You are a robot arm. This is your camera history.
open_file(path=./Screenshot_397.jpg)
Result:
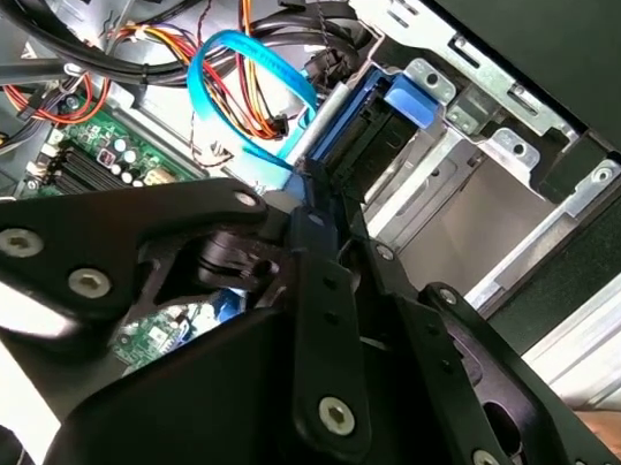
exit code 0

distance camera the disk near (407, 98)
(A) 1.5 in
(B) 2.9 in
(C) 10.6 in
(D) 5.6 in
(D) 5.6 in

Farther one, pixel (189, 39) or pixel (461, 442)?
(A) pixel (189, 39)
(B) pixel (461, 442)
(A) pixel (189, 39)

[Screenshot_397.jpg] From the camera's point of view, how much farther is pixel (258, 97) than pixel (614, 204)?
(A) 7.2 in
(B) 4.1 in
(B) 4.1 in

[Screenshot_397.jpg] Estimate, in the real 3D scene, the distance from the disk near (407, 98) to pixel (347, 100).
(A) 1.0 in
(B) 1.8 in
(A) 1.0 in

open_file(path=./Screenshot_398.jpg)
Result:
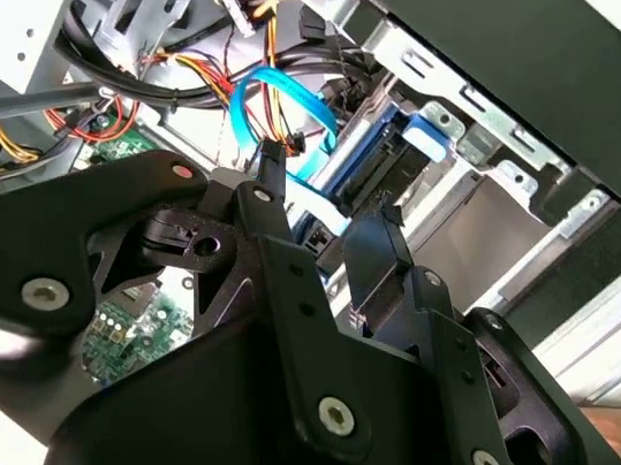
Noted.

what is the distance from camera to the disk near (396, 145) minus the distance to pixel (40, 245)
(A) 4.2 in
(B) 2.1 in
(A) 4.2 in

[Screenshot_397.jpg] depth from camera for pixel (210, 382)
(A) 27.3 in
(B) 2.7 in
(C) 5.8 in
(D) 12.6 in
(B) 2.7 in

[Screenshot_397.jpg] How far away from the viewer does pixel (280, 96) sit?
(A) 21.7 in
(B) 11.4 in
(B) 11.4 in

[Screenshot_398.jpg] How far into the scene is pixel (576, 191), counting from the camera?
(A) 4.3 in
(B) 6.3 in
(B) 6.3 in

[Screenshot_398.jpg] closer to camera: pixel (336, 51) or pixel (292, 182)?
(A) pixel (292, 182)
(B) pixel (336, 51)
(A) pixel (292, 182)

